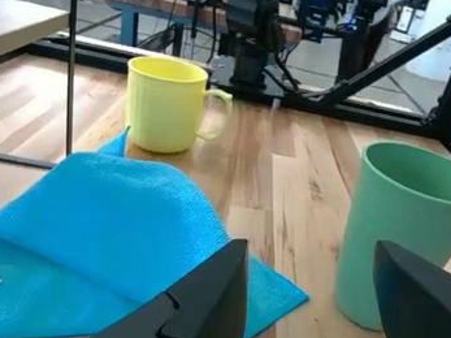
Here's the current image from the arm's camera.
Answer false or true: in the wrist camera view, the gripper is to the right of the green cup.
false
In the camera's view, would moving the gripper a little to the left bring it sideways nearer to the green cup?
no
Which gripper side, right or left, should face away from the yellow mug for a sideways push, as the camera sees it?
right
Suppose a radar at the camera lens pinged once. Would the echo off the green cup arrive before the echo off the yellow mug?
yes
In a depth map where nearer surfaces are rendered brighter, which of the green cup or the yellow mug would appear darker?
the yellow mug
If a printer prints this photo starting from its bottom edge, which of the green cup or the yellow mug gets printed first?
the green cup
